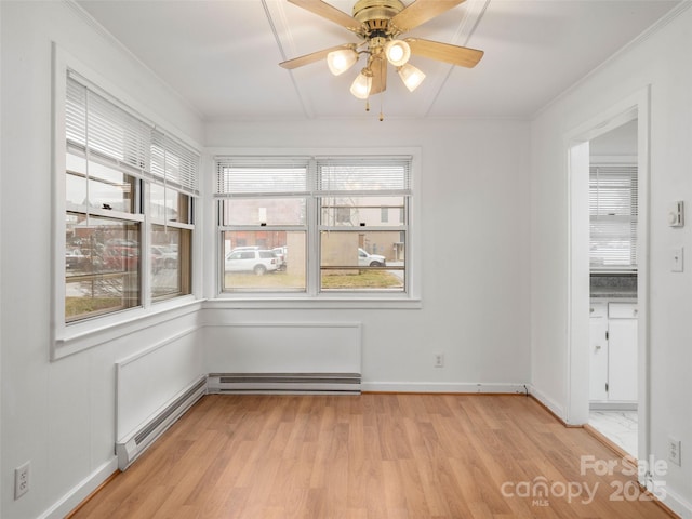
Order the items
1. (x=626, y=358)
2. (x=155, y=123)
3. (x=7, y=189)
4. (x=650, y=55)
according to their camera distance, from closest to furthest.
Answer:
(x=7, y=189) < (x=650, y=55) < (x=155, y=123) < (x=626, y=358)

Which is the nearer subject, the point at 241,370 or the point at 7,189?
the point at 7,189

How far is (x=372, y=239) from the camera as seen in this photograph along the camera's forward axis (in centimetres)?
399

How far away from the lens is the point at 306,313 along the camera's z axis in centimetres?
390

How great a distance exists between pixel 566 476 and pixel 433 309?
5.58 feet

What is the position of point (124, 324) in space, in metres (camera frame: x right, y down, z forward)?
(-1.36, 0.40, 2.54)

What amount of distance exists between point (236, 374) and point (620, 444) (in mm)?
3098

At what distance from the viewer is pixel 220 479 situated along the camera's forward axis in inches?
94.1

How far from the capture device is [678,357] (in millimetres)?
2092

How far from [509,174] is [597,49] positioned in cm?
142

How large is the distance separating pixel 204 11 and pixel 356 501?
8.77 ft

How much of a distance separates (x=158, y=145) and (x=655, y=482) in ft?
12.4

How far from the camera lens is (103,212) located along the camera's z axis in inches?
93.7

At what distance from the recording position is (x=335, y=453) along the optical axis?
106 inches

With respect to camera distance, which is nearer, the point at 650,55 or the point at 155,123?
the point at 650,55

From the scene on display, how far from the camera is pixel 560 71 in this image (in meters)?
2.82

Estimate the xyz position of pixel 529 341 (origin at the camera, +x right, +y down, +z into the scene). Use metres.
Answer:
(1.70, 0.76, 3.82)

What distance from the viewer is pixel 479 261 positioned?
12.6 ft

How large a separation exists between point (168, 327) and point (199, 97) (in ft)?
6.06

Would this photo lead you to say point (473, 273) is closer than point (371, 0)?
No

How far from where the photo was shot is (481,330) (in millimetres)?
3840

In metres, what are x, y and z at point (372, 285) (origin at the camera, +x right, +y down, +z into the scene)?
(0.26, 0.26, 4.01)

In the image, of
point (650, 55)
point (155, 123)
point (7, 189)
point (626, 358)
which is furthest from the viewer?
point (626, 358)
